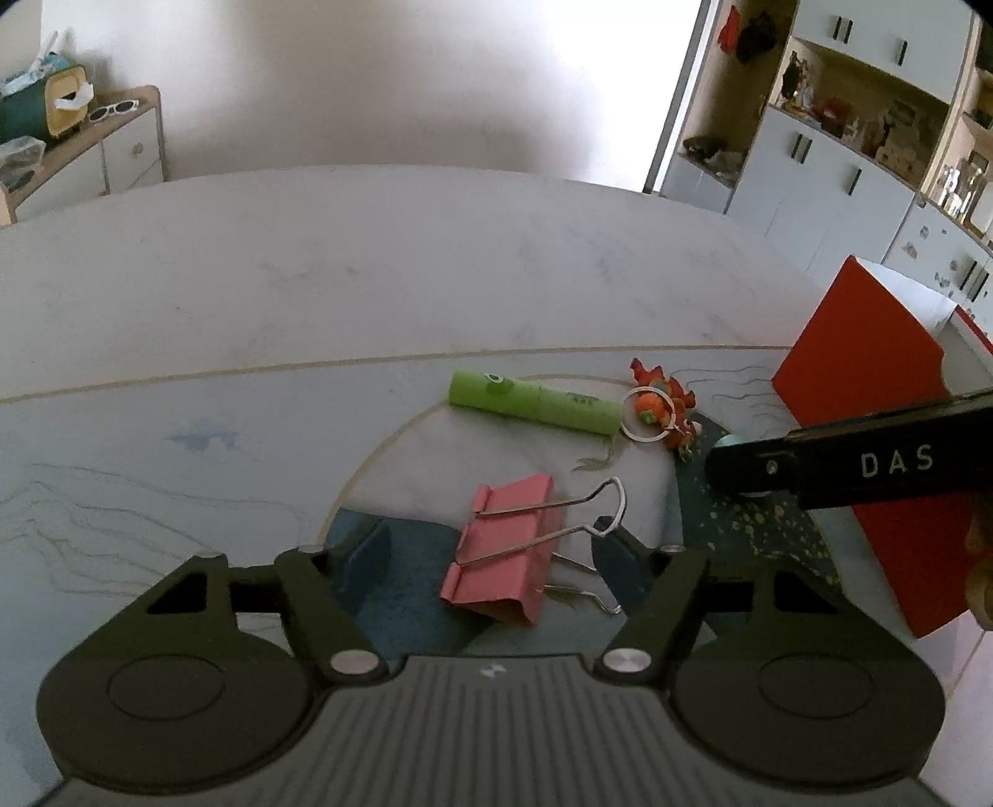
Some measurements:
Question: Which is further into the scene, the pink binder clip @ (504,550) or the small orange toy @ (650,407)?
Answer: The small orange toy is more distant.

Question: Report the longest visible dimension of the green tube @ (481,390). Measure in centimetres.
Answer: Maybe 7.8 cm.

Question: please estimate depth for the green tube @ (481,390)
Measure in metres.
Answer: Its depth is about 0.204 m.

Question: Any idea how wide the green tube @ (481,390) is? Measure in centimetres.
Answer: Close to 1.6 cm.

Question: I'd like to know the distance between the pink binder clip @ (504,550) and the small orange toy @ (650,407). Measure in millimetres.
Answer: Best guess: 112 mm.

